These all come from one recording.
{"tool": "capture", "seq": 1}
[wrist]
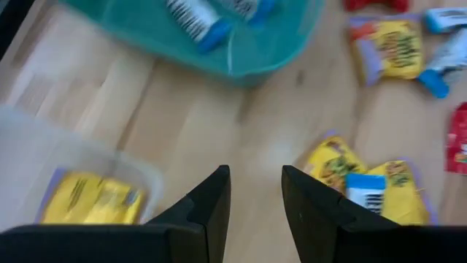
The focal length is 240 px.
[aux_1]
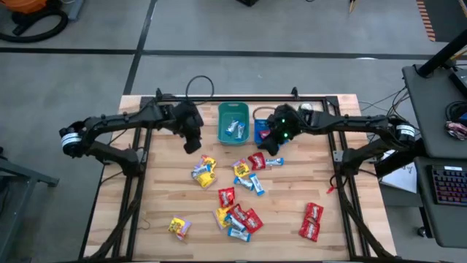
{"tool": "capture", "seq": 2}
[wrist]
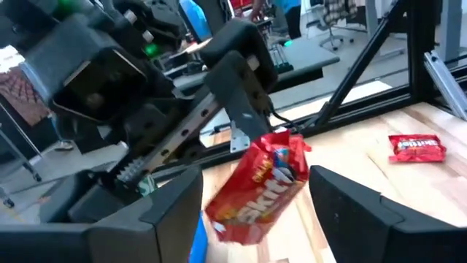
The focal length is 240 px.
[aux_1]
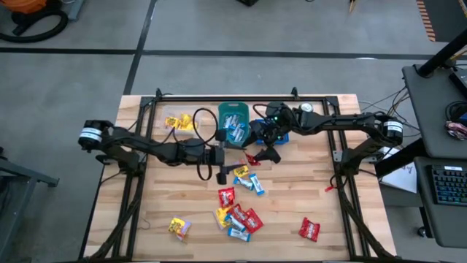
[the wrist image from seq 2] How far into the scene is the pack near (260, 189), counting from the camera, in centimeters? About 10.3 cm.
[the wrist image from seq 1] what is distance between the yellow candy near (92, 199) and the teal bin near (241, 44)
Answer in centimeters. About 19.6 cm.
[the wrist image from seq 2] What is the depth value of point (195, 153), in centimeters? About 19.4 cm.
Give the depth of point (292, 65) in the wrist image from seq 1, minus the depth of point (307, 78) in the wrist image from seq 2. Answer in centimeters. -58.9 cm.
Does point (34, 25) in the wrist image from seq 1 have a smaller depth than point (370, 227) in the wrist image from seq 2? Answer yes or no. No.
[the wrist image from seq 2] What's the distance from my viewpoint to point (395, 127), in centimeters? About 46.9 cm.
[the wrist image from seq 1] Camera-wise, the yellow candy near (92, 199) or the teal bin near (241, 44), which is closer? The yellow candy.
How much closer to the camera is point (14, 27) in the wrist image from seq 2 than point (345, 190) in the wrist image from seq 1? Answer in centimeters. 6.0 cm.
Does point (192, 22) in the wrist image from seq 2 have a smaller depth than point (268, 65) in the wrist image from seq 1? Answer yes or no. No.
